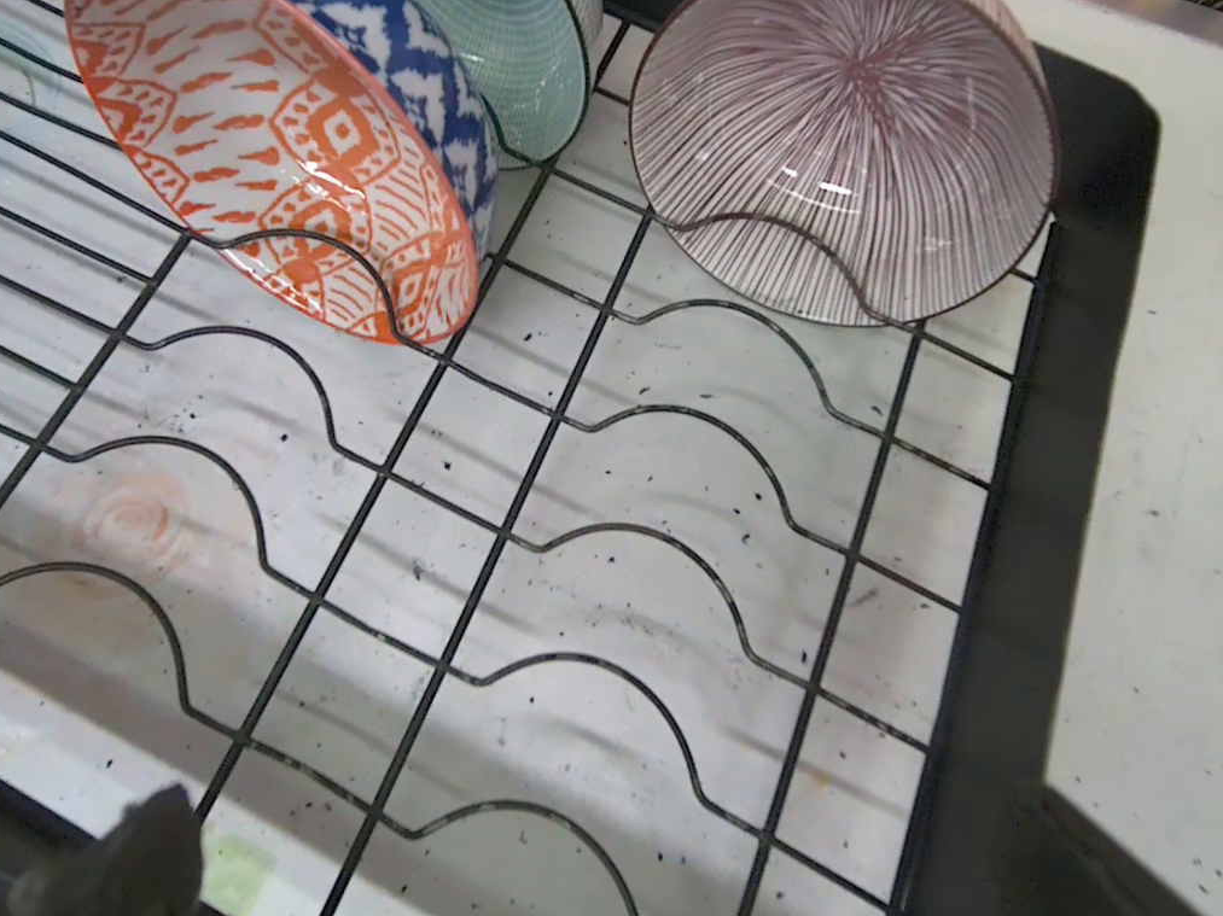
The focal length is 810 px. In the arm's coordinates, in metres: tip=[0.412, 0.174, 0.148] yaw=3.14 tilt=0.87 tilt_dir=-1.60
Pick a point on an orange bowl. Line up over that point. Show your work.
Orange bowl: pixel (283, 143)
Spot straight below the gripper: (576, 783)
Offset right in the picture ~ -0.093 m
Offset up in the picture ~ 0.172 m
Picture right, in the arm's axes = (cos(yaw), sin(yaw)) = (cos(3.14), sin(3.14)) = (-1.000, 0.002)
Picture up, in the arm's axes = (-sin(yaw), cos(yaw)) = (-0.002, -1.000)
Move = offset right * picture right + offset up * picture up = -0.093 * (-1.000, 0.002) + 0.172 * (-0.002, -1.000) = (0.093, -0.172) m
New position = tip + move = (0.412, 0.174) + (0.093, -0.172) = (0.505, 0.002) m
Length of the move = sqrt(0.093**2 + (-0.172)**2) = 0.196 m
Lined up to begin with (within 0.02 m)? 0.196 >= 0.02, so no
